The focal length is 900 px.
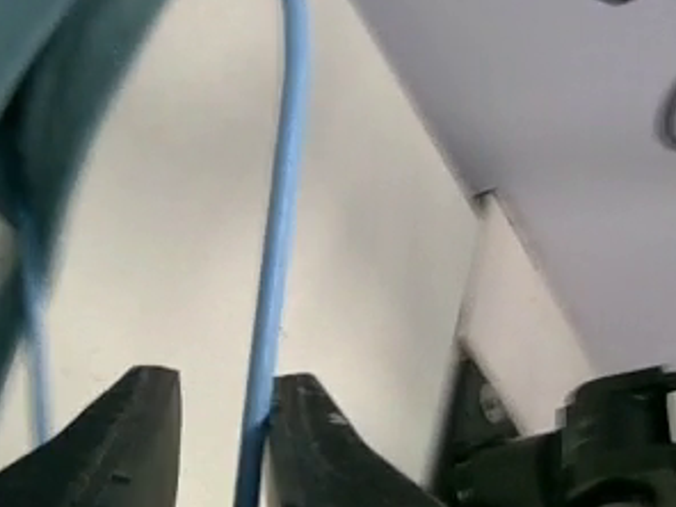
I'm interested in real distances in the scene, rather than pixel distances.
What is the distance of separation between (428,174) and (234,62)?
8.70 inches

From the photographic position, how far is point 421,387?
56.8cm

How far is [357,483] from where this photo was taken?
0.092m

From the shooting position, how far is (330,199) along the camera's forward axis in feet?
1.777

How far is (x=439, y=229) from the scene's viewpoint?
66.2cm

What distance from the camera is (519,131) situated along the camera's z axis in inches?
29.93

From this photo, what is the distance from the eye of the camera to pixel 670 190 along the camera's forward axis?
76.1 centimetres

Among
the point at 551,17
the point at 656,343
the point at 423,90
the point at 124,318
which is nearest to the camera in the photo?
the point at 124,318

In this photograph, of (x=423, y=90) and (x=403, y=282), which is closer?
(x=403, y=282)

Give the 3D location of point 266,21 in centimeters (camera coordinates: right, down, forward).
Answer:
(-4.4, -13.9, 54.0)

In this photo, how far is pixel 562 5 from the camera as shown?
687mm

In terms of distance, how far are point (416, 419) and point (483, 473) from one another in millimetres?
51

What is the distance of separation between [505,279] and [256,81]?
31.4 cm

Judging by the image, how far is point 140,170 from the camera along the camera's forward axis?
15.94 inches

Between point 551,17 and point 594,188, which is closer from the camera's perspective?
point 551,17

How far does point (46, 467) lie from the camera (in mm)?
94

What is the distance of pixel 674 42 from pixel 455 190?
0.624ft

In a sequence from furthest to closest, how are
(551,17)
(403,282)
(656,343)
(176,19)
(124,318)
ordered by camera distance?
(656,343)
(551,17)
(403,282)
(176,19)
(124,318)

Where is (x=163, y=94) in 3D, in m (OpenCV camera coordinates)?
(-0.086, -0.078, 0.436)

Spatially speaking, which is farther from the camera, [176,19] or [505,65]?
[505,65]

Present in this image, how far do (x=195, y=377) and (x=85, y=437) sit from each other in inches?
11.63

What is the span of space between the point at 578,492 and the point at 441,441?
3.64 inches

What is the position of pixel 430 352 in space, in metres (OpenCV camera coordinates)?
(0.059, 0.065, 0.591)
